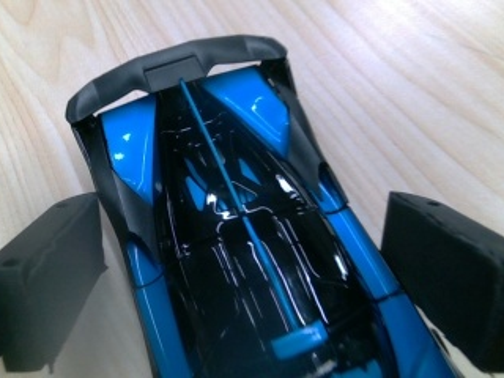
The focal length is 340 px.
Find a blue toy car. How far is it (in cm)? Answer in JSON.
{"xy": [273, 300], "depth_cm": 8.0}
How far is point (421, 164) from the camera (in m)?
0.125
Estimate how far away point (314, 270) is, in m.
0.083
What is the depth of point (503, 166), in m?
0.124
